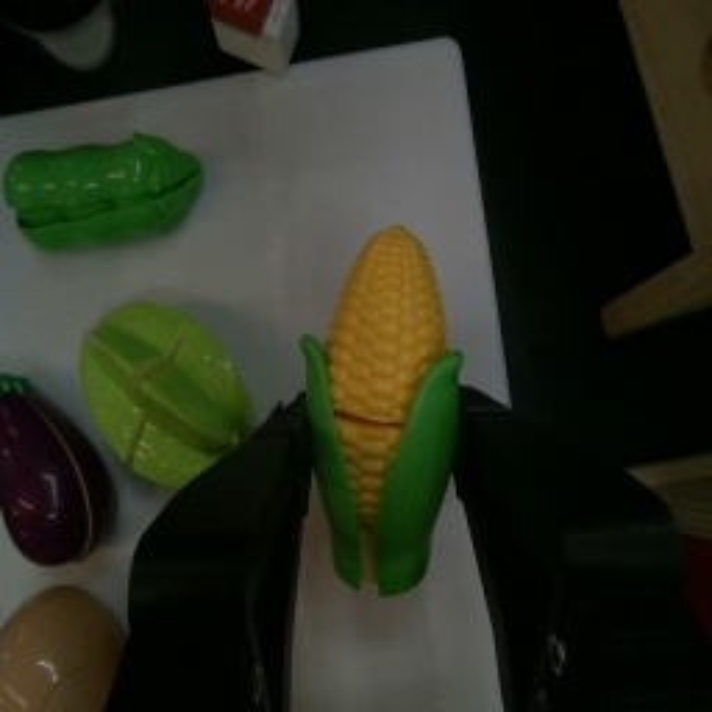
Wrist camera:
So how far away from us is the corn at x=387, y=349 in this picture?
0.111 metres.
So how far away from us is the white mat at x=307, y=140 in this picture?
0.217 metres.
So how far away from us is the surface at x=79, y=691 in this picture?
0.159 metres.
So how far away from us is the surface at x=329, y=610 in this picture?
0.183 metres.
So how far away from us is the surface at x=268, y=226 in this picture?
0.210 metres.
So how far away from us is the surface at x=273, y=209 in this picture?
0.212 metres.
